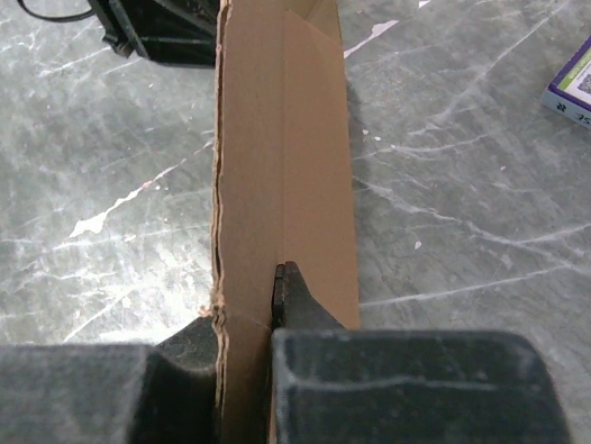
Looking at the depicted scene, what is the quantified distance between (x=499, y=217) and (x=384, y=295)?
0.290ft

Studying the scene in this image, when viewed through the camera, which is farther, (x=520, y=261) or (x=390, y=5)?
(x=390, y=5)

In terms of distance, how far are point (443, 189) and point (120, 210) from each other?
10.24 inches

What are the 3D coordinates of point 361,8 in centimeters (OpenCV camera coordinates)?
(5.4, -17.6, 36.0)

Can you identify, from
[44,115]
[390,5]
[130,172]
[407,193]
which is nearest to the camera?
[407,193]

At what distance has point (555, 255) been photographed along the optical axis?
0.266 meters

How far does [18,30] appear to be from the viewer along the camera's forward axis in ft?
1.615

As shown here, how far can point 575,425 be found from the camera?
240 mm

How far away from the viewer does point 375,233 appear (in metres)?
0.303

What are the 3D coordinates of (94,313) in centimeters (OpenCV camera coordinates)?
(-16.1, 7.3, 35.3)

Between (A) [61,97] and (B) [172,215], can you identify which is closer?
(B) [172,215]

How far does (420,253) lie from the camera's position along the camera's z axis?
29.0cm

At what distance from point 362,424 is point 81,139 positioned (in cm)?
43.7

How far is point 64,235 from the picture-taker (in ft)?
1.264

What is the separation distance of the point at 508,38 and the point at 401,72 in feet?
0.254

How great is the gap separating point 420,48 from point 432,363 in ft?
1.097

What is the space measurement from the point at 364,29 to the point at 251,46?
0.862 ft

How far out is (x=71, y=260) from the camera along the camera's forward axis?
375mm

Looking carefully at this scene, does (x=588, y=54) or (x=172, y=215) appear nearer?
(x=588, y=54)

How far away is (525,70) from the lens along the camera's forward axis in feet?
0.996

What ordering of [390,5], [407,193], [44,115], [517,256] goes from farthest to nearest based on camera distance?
[44,115]
[390,5]
[407,193]
[517,256]

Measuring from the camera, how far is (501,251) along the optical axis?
0.276m

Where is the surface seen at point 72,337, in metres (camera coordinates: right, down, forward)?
(-0.179, 0.093, 0.352)
